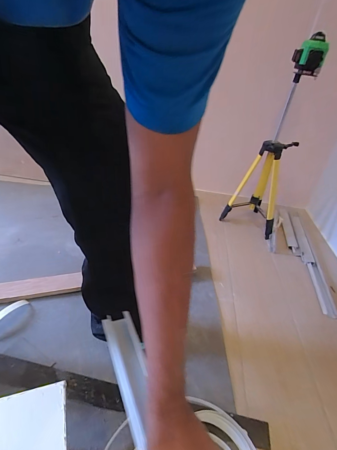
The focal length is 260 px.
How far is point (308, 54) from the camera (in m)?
0.897
